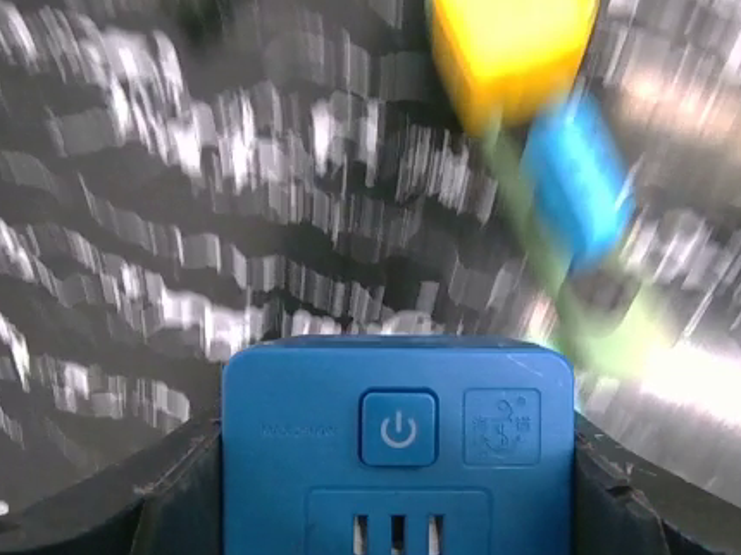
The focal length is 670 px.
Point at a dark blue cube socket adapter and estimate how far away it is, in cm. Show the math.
Pixel: (398, 466)
Edges: (224, 514), (569, 514)
Span in pixels = 569 - 224 = 345 px
Real span ≈ 5.7 cm
Depth = focal length · real span / span in pixels = 670 · 5.7 / 345 = 11.1 cm
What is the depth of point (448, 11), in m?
0.302
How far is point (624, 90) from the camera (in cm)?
38.1
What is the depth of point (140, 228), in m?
0.399
